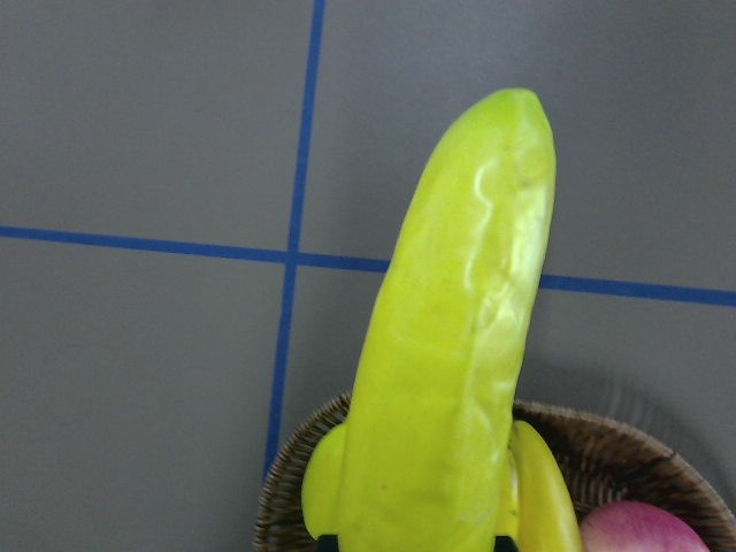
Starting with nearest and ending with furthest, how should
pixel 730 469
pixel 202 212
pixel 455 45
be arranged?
pixel 730 469, pixel 455 45, pixel 202 212

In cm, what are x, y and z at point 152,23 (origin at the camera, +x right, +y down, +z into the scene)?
(-19.7, -22.9, 48.3)

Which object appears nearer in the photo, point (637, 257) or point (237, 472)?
point (637, 257)

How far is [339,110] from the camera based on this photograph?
1.419 feet

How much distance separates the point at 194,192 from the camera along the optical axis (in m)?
0.459

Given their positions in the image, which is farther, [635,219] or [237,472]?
[237,472]

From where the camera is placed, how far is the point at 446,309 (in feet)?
0.505

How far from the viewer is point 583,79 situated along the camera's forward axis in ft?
1.278

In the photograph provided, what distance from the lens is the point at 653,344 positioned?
1.195 feet

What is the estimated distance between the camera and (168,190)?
465 mm

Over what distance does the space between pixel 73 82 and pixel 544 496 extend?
525 millimetres

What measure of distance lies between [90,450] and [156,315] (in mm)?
133

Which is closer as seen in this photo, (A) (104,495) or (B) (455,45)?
(B) (455,45)

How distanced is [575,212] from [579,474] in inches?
7.17

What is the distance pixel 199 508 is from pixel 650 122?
457 millimetres

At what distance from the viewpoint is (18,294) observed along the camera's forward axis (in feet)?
1.621

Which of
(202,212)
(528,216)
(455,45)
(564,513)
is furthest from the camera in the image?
(202,212)

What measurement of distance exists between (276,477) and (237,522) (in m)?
0.086

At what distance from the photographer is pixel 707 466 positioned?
350mm

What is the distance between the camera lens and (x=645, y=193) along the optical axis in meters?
0.373

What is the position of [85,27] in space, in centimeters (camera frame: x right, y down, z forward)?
(-26.8, -23.4, 50.1)

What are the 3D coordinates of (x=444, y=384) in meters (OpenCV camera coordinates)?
(0.022, 0.031, 0.151)

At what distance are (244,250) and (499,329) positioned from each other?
1.063 ft
